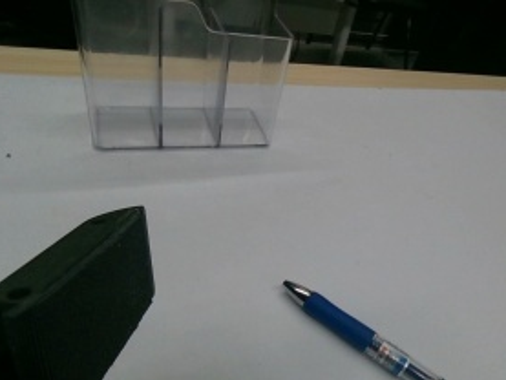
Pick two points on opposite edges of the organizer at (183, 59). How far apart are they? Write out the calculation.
Real size: about 12.4 cm
Edges: (83, 74), (284, 74)
Apparent size = 284 - 83 = 201 px
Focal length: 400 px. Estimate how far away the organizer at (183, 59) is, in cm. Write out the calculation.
Distance from the camera = focal length * real size / apparent size = 400 * 12.4 / 201 = 24.7 cm
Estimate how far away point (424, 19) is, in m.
2.010
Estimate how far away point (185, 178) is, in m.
0.265
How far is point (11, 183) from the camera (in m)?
0.227
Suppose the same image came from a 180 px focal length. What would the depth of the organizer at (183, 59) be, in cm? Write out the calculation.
Distance from the camera = focal length * real size / apparent size = 180 * 12.4 / 201 = 11.1 cm
